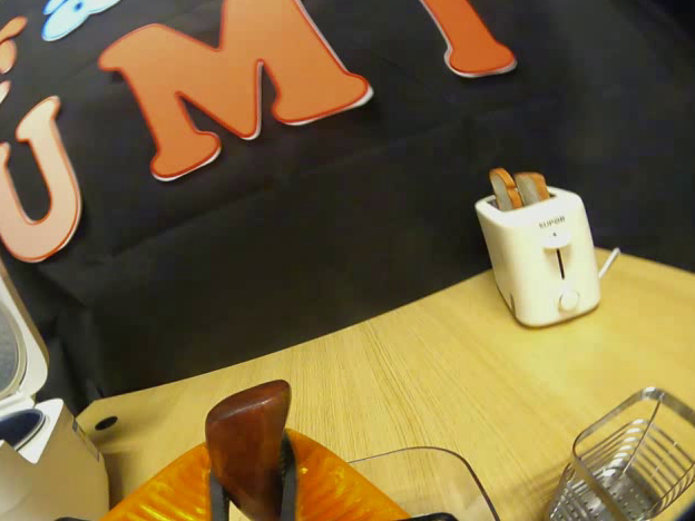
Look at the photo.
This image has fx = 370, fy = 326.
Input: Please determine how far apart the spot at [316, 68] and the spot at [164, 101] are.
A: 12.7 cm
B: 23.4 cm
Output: B
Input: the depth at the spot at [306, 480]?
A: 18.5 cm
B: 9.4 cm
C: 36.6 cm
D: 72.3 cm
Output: B
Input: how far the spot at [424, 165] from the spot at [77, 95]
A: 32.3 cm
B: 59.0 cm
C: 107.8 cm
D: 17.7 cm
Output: B
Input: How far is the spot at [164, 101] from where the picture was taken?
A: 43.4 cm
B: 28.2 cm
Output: A
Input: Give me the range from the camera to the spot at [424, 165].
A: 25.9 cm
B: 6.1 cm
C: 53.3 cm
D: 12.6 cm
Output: C
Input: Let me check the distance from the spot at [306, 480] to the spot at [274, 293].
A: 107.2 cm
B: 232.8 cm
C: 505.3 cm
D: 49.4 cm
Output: D
